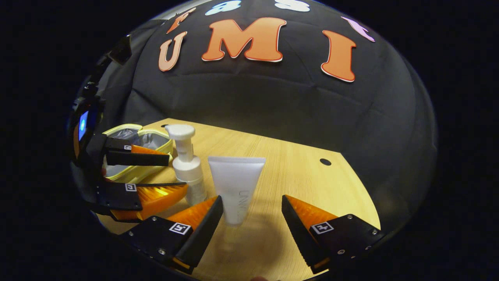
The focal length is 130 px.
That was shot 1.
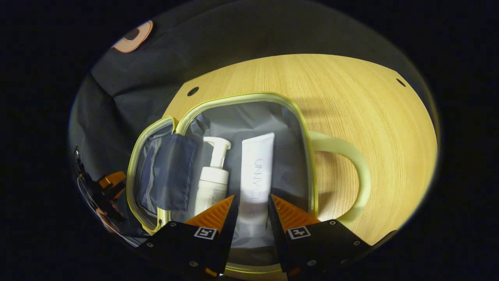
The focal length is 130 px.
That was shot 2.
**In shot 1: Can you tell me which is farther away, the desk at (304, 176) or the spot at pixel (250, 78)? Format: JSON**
{"estimate": "spot at pixel (250, 78)"}

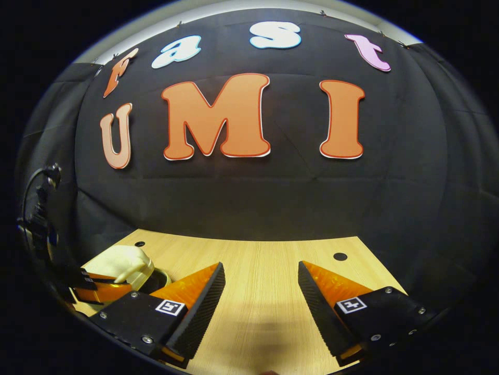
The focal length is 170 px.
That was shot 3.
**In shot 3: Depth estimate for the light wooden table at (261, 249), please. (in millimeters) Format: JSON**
{"estimate_mm": 575}

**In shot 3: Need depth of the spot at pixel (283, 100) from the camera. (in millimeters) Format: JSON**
{"estimate_mm": 427}

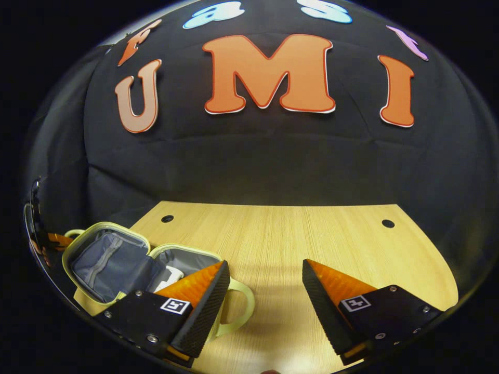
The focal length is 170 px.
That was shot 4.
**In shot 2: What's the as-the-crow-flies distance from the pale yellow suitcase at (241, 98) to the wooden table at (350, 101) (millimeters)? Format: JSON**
{"estimate_mm": 220}

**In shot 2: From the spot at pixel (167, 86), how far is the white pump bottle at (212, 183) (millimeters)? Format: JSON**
{"estimate_mm": 557}

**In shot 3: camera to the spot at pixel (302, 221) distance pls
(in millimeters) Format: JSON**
{"estimate_mm": 567}

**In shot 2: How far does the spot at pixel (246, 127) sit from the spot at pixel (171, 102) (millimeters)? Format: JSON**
{"estimate_mm": 386}

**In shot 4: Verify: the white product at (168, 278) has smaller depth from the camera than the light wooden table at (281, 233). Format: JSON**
{"estimate": true}

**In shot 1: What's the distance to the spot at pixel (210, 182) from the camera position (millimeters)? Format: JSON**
{"estimate_mm": 289}

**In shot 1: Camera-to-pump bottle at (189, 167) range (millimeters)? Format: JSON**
{"estimate_mm": 159}

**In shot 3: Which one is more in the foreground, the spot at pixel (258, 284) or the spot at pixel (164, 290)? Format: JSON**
{"estimate": "spot at pixel (164, 290)"}

